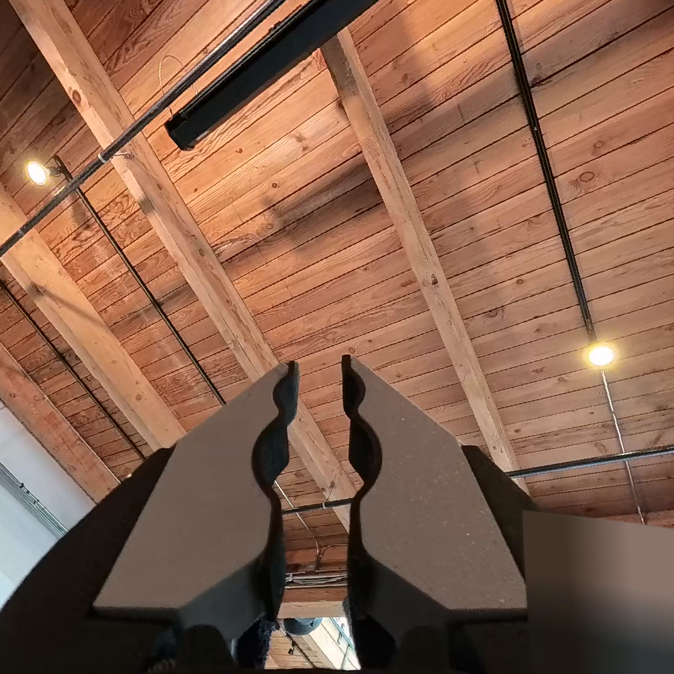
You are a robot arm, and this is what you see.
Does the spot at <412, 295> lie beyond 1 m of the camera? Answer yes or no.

yes

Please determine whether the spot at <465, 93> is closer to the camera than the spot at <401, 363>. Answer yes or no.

yes

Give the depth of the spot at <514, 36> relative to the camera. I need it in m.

~1.99 m

